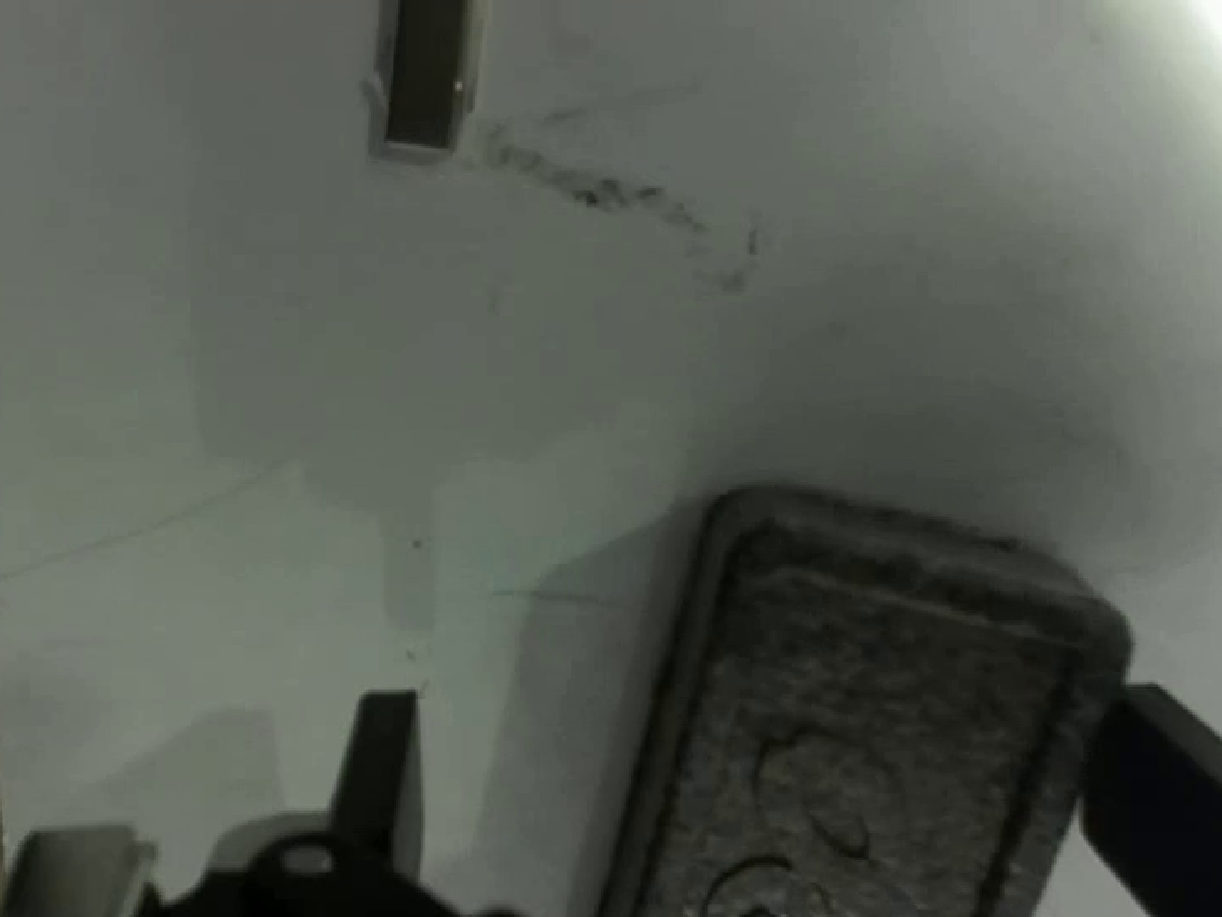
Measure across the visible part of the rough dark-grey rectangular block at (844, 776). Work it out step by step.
Physical size ≈ 5.7 cm
Edge pixels: (649, 720), (1061, 839)
Size in pixels = √((1061 − 649)² + (839 − 720)²) = 429 px
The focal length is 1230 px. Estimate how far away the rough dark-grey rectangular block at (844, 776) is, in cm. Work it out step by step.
Distance = focal length × physical size ÷ size in pixels = 1230 × 5.7 ÷ 429 = 16.3 cm
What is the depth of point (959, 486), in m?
0.17
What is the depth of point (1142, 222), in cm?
16.5
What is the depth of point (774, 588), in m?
0.17
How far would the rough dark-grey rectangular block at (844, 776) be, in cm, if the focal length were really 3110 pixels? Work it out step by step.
Distance = focal length × physical size ÷ size in pixels = 3110 × 5.7 ÷ 429 = 41.3 cm
